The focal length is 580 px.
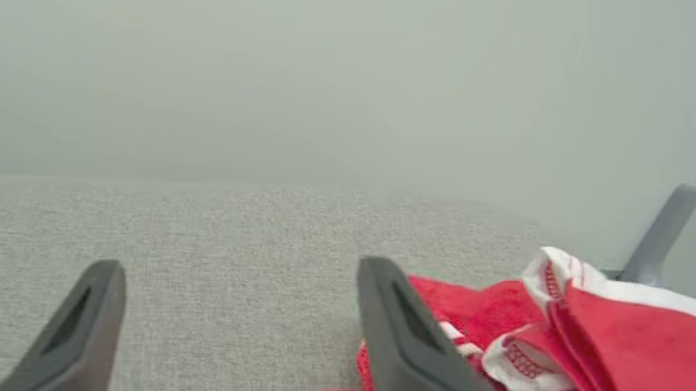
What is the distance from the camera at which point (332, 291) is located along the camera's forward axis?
330 mm

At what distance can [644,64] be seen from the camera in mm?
777

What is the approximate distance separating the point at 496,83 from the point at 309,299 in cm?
50.2

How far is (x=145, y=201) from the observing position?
36.9 cm

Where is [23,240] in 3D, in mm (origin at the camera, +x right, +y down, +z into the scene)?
(-183, 25, 302)

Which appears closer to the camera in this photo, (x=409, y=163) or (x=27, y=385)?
(x=27, y=385)

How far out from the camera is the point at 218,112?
26.68 inches

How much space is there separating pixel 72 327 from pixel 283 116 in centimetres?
62.8

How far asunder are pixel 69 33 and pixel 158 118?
0.14 metres

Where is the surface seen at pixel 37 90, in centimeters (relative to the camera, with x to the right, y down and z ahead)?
(-34.7, -12.1, 61.0)

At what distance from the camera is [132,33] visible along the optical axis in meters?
0.60

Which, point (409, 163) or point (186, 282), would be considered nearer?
point (186, 282)

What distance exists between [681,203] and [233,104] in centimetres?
63.9

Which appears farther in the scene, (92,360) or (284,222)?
(284,222)

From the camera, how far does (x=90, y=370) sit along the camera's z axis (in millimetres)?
79

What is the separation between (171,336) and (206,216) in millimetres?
112

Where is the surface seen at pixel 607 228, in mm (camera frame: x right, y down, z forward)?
(357, 49, 916)

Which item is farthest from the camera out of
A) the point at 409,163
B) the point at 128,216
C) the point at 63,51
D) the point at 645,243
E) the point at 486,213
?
the point at 645,243

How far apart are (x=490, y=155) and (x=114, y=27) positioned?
487 mm

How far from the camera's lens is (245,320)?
0.955 ft

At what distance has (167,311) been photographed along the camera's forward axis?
282 millimetres

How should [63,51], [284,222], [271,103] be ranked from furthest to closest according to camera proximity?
1. [271,103]
2. [63,51]
3. [284,222]

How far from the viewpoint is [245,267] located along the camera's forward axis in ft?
1.08
